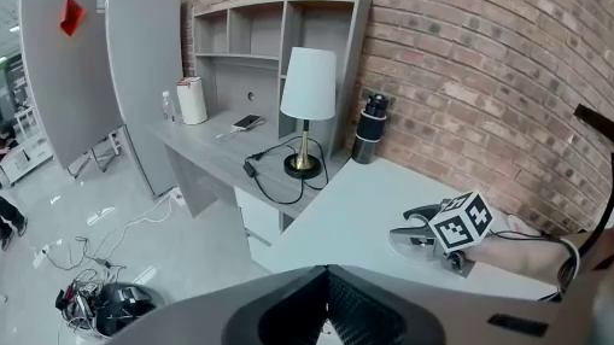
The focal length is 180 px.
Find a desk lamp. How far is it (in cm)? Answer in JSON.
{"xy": [309, 88], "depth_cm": 43.2}
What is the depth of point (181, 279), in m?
0.827
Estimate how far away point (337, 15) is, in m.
0.534
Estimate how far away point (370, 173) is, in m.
0.657
